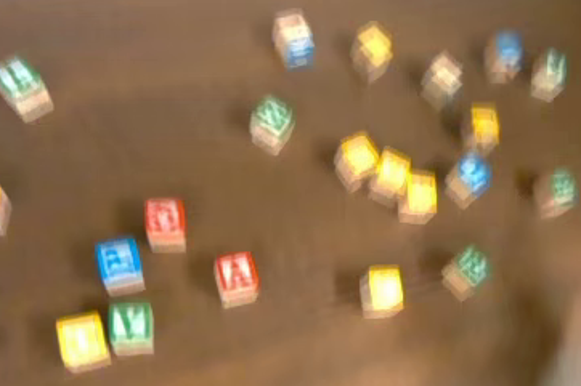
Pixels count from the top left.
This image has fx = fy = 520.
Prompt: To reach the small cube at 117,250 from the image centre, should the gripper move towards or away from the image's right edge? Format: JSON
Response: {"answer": "away from"}

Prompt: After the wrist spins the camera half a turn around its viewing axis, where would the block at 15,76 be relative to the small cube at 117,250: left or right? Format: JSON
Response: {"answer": "right"}

